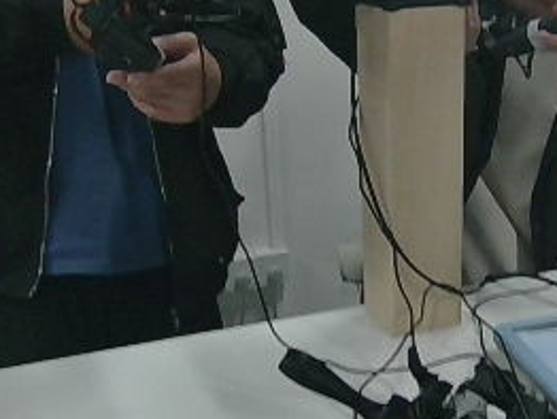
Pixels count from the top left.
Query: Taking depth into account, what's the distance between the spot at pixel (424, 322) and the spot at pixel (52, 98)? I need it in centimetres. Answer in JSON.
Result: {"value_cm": 56.5}
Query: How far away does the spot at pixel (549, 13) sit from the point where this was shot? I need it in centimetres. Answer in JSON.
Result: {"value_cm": 117.5}
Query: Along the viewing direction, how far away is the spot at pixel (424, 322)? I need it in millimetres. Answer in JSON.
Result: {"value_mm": 1191}
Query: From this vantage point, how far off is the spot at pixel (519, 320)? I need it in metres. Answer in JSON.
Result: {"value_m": 1.137}
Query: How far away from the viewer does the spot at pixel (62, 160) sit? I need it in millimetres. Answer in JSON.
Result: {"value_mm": 1370}
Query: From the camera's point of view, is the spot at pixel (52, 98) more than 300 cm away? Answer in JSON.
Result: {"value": false}
